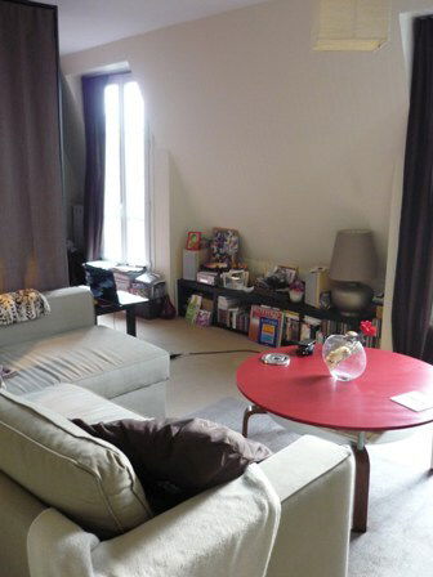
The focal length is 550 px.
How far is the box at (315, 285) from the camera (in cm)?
437.0
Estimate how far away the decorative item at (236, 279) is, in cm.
503.0
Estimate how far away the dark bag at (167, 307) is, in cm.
474.1
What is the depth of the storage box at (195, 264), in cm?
542.0
